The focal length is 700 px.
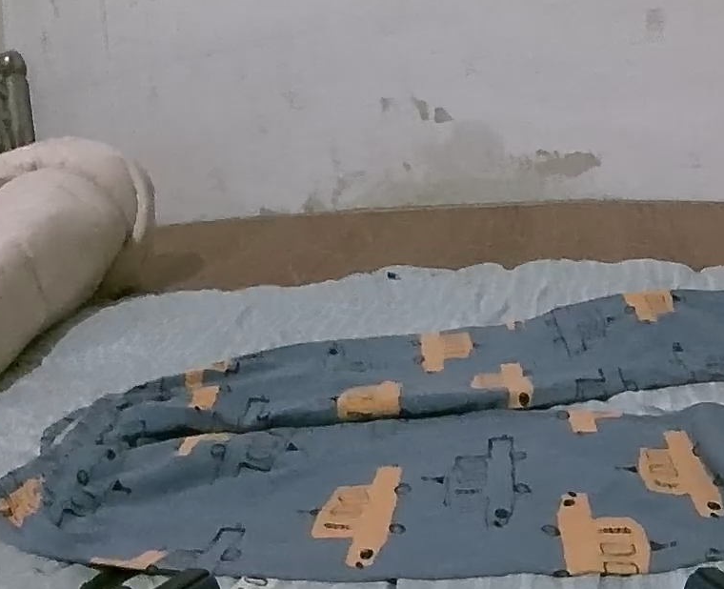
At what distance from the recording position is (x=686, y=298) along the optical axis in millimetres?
589

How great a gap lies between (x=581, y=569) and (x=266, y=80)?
5.219 feet

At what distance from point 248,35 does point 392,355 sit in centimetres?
132.3

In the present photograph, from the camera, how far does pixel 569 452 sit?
390 millimetres

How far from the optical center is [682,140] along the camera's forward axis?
1420 millimetres

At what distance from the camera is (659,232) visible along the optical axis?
1.161m

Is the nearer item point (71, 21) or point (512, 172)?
point (512, 172)

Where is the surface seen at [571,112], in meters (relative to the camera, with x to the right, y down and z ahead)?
(0.445, -0.408, 1.488)

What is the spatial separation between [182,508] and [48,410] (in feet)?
0.997

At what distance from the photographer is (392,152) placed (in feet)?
5.403

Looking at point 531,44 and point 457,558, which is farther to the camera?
point 531,44

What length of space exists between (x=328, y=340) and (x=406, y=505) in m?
0.293

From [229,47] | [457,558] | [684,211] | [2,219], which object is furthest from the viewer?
[229,47]

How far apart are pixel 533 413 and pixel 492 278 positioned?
0.346 metres

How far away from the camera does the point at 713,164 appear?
1.407 m

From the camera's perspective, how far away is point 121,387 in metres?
0.646

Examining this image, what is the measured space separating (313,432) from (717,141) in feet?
4.244

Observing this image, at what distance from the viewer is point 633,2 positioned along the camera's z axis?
1.372 metres

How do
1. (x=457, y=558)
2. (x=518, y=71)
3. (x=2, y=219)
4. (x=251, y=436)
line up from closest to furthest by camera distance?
(x=457, y=558), (x=251, y=436), (x=2, y=219), (x=518, y=71)

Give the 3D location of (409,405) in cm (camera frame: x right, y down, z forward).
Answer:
(3.1, 7.4, 47.1)

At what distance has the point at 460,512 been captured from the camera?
349mm

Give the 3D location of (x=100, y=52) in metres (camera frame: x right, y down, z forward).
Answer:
(-0.736, -0.685, 1.823)

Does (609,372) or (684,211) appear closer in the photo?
(609,372)
